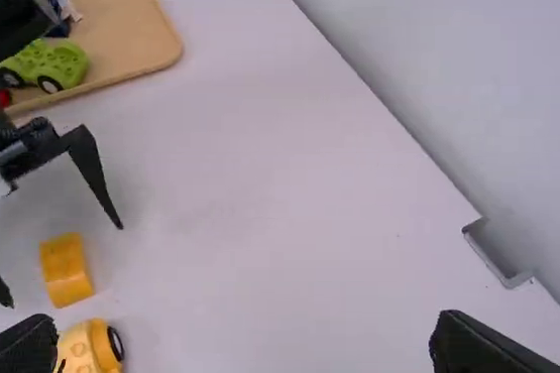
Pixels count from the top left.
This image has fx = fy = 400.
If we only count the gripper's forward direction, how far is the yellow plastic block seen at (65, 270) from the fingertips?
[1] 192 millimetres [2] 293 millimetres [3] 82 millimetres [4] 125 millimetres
1

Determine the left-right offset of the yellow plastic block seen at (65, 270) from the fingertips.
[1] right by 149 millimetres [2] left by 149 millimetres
2

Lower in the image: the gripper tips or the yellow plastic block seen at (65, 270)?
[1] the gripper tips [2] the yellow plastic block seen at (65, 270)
1

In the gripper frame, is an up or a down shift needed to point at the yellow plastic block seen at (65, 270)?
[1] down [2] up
1

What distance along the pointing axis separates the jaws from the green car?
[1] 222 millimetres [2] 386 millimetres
2

